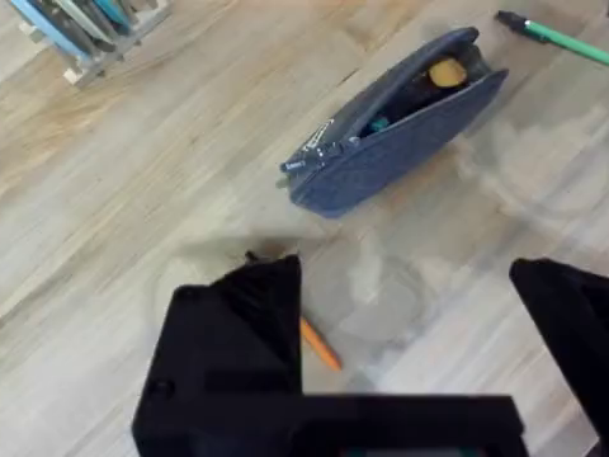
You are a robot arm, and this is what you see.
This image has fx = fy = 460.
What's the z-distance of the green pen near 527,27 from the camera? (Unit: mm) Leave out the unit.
506

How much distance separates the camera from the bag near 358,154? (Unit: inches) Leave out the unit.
15

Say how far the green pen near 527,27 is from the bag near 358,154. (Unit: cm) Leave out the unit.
28

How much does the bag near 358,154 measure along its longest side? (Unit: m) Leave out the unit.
0.24

